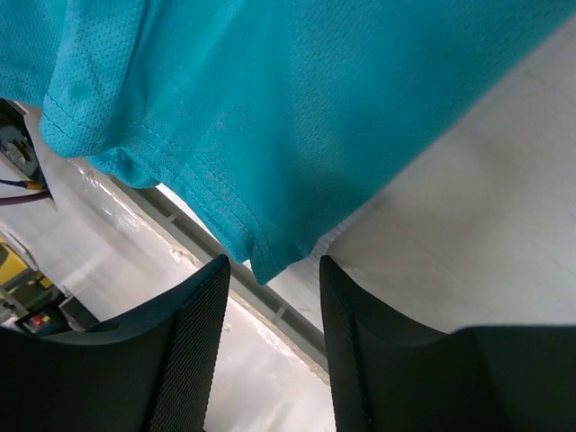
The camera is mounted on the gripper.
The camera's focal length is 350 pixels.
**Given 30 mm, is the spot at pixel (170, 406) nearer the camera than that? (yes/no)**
No.

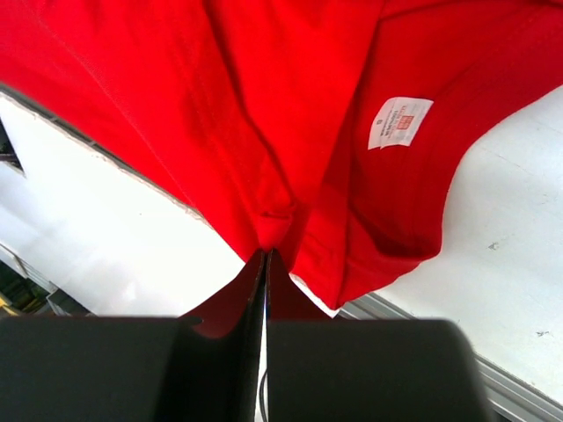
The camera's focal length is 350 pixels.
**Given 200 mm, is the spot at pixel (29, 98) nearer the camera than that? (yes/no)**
No.

